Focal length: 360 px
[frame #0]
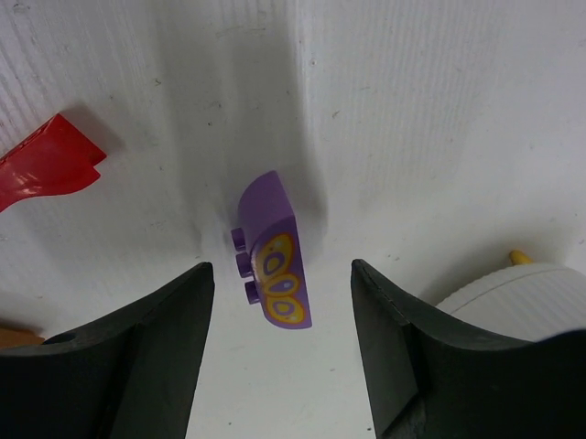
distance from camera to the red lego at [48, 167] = 4.2 inches
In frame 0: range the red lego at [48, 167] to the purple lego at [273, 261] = 3.0 inches
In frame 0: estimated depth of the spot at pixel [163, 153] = 5.1 inches
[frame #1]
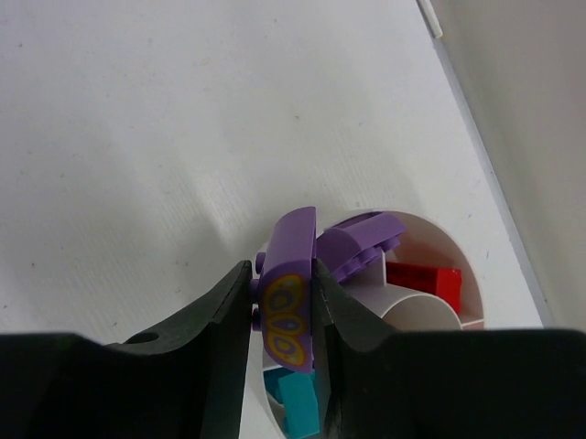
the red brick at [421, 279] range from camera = 8.8 inches
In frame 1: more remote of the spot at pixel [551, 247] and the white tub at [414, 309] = the spot at pixel [551, 247]
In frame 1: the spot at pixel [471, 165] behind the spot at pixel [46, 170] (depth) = 5.2 inches
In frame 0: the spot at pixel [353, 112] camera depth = 5.5 inches
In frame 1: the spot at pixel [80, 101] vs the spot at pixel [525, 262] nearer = the spot at pixel [80, 101]
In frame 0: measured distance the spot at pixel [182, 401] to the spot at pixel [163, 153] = 3.2 inches
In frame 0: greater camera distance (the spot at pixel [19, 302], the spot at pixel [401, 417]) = the spot at pixel [19, 302]
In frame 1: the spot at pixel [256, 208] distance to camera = 10.7 inches
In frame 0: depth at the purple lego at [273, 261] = 5.2 inches
